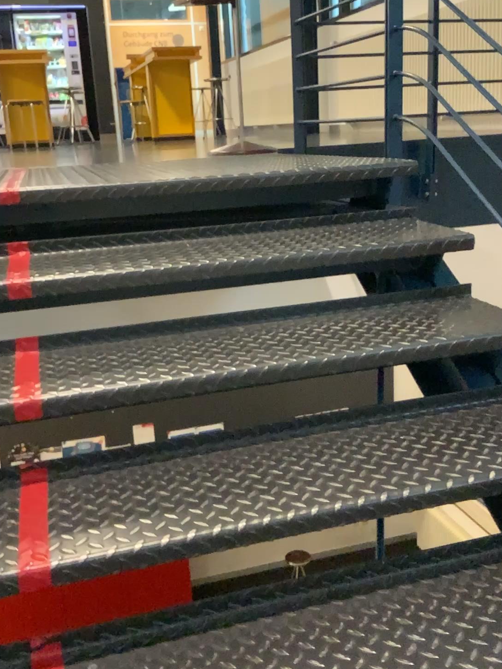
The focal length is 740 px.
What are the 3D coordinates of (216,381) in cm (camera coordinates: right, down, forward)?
(-7, 10, 149)

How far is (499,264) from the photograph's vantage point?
3736mm

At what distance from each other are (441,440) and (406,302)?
49 cm

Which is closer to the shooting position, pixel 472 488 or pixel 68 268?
pixel 472 488

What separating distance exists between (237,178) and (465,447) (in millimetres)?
994

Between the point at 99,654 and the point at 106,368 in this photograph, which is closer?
the point at 99,654

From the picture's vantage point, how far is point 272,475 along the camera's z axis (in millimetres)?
1402

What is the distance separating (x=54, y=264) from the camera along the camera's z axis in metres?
1.72

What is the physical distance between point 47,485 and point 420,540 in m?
0.72

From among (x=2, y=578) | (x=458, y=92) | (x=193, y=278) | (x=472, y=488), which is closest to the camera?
(x=2, y=578)

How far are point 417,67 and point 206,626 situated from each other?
2770 millimetres

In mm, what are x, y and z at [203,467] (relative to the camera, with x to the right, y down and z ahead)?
(-92, 258, 1435)

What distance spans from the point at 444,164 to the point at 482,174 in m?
0.20

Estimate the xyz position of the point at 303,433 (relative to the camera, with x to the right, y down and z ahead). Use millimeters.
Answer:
(109, 207, 1550)

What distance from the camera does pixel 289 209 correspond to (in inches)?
84.6

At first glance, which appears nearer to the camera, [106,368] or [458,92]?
[106,368]

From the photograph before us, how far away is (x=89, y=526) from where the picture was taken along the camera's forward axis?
1.27 m

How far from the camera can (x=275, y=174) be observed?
210cm

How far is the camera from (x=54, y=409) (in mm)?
1411

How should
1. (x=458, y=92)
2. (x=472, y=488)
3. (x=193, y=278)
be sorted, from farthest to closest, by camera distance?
(x=458, y=92) → (x=193, y=278) → (x=472, y=488)

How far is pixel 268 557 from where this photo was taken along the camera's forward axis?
1.32 m

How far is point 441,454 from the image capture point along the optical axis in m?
1.45

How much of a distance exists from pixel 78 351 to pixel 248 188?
70 centimetres
